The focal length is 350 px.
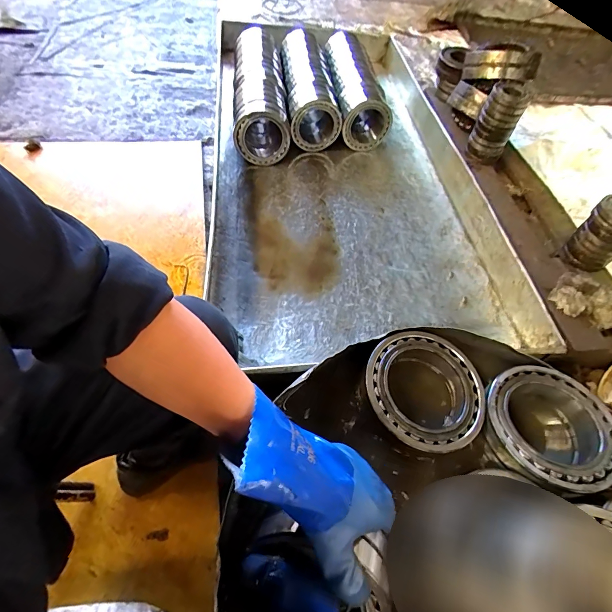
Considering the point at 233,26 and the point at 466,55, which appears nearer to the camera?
the point at 466,55

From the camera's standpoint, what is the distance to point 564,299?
2.837ft

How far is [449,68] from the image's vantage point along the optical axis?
1125 mm

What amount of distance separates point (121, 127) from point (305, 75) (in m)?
0.682

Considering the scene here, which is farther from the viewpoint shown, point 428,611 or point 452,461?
point 452,461

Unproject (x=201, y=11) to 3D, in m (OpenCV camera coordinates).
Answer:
(-0.493, -1.390, 1.663)

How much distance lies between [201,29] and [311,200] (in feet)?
4.056

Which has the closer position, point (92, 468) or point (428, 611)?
point (428, 611)

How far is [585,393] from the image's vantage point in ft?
1.576

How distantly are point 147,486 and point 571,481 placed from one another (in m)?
0.644

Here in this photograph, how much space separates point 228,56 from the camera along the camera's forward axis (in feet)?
4.009

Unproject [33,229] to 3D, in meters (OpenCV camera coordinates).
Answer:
(-0.176, -0.049, 0.227)

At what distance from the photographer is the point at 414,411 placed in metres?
0.506

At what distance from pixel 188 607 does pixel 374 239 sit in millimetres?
866

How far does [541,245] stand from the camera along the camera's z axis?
40.63 inches

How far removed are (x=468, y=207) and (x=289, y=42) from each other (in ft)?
2.564

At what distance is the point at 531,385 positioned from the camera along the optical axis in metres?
0.502

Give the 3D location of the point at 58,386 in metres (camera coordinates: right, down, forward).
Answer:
(-0.235, 0.076, 0.334)

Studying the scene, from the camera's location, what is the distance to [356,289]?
0.858 meters

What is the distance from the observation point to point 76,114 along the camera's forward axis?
1262 millimetres

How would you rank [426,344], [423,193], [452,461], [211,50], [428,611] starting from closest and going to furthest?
[428,611], [452,461], [426,344], [423,193], [211,50]

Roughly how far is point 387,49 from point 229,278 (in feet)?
3.485

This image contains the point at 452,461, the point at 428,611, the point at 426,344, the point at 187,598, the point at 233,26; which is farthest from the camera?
the point at 233,26
